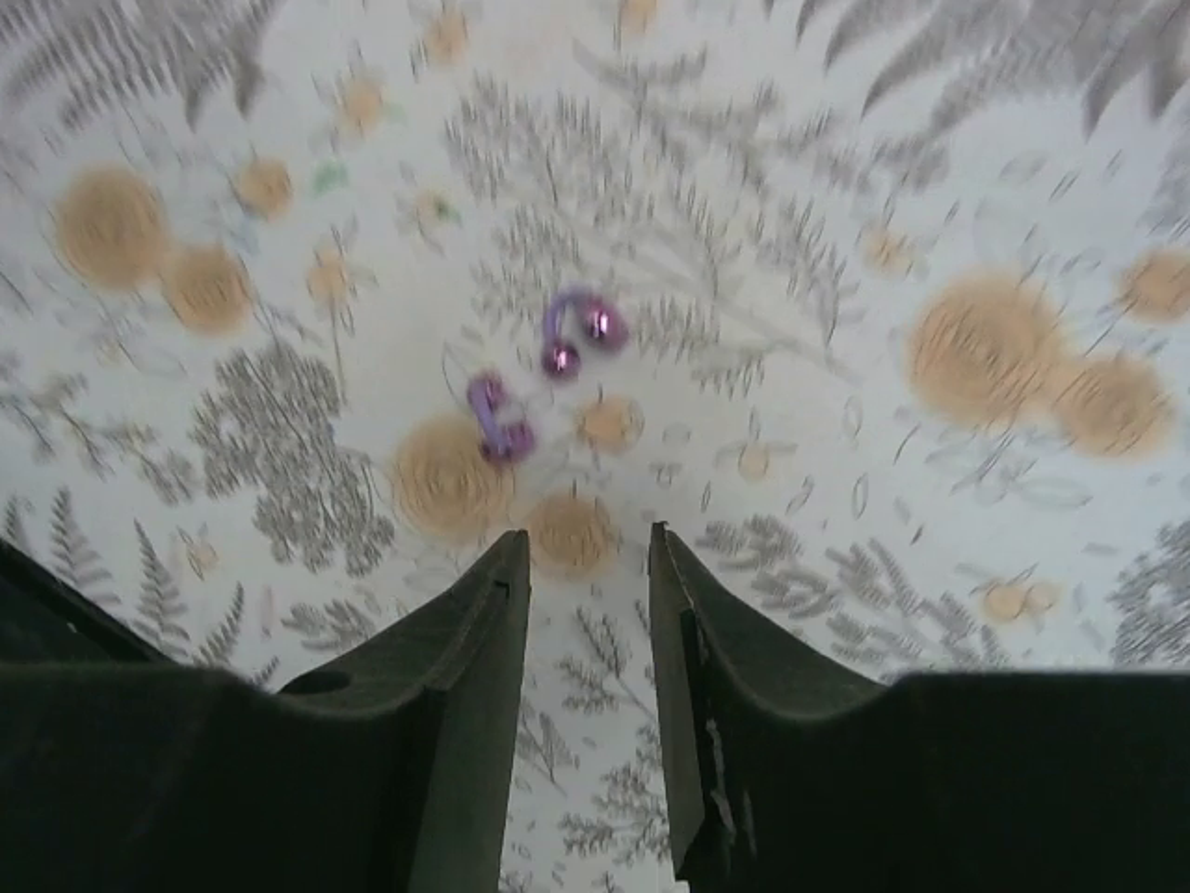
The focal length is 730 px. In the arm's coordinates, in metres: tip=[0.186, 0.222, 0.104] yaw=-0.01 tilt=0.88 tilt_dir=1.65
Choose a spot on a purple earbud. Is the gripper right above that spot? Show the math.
Purple earbud: pixel (510, 441)
Spot straight below the gripper: (621, 513)
Offset right in the image ≈ -0.035 m
Offset up in the image ≈ 0.023 m
Image right, in the arm's axes = (cos(yaw), sin(yaw)) = (cos(-0.01), sin(-0.01)) = (1.000, -0.010)
Image up, in the arm's axes = (-sin(yaw), cos(yaw)) = (0.010, 1.000)
Move = offset right * image right + offset up * image up = -0.035 * (1.000, -0.010) + 0.023 * (0.010, 1.000) = (-0.035, 0.023) m
Target = tip + move = (0.186, 0.222) + (-0.035, 0.023) = (0.151, 0.245) m
Length of the move = sqrt((-0.035)^2 + 0.023^2) = 0.042 m
Lined up (within 0.02 m)? 0.042 >= 0.02, so no
